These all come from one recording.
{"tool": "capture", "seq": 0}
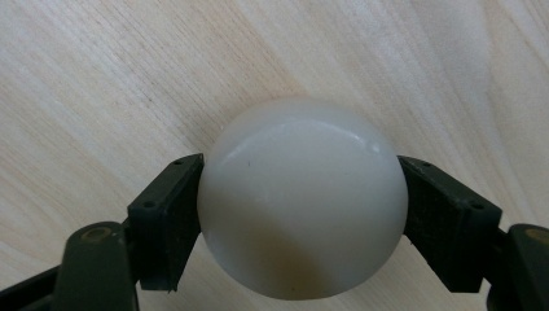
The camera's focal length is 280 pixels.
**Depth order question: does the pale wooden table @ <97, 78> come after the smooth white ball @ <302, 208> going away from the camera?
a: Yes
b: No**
a

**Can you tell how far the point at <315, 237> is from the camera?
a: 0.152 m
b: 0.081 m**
b

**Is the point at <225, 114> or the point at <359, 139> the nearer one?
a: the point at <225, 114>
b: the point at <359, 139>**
b

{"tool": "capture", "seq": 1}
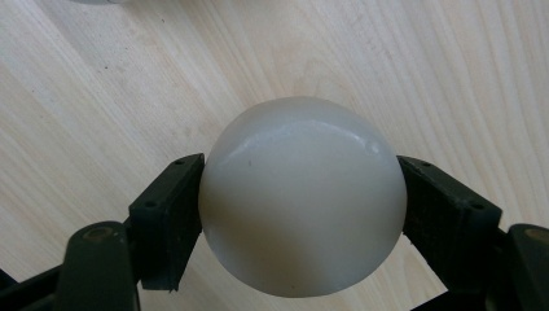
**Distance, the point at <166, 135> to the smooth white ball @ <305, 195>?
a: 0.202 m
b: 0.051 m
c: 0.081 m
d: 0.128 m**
d

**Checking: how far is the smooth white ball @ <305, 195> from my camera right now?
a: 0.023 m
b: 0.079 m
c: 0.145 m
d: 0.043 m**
b

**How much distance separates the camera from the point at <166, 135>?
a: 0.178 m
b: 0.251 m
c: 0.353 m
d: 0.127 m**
a

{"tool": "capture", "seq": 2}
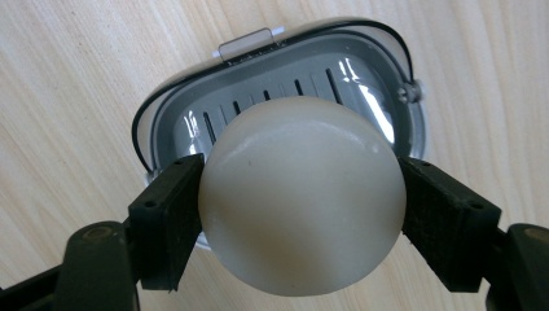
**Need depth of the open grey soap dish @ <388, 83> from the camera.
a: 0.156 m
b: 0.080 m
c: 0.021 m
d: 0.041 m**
a

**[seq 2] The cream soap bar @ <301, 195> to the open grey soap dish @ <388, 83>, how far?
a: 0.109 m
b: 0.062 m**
a

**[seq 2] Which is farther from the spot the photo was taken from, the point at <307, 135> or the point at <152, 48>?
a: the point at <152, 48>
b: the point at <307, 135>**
a

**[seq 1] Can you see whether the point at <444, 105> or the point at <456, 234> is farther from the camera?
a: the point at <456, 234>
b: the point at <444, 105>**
b

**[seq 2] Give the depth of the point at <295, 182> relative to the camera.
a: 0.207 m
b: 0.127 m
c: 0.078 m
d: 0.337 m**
c

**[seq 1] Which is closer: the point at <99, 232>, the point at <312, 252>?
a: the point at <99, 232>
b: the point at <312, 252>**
a

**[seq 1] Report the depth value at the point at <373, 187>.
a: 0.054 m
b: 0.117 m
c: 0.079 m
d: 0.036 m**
c

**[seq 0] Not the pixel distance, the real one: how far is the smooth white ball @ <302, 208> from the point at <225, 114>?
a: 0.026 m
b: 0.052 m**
b

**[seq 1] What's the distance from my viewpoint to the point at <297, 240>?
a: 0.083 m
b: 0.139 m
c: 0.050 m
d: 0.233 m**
a

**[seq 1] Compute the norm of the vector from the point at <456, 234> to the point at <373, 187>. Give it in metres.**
0.022 m

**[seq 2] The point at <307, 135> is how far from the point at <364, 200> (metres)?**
0.025 m

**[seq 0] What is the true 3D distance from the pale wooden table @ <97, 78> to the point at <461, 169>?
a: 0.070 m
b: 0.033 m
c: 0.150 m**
c

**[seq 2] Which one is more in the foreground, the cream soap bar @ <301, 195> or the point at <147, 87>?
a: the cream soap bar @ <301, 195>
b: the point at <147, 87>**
a

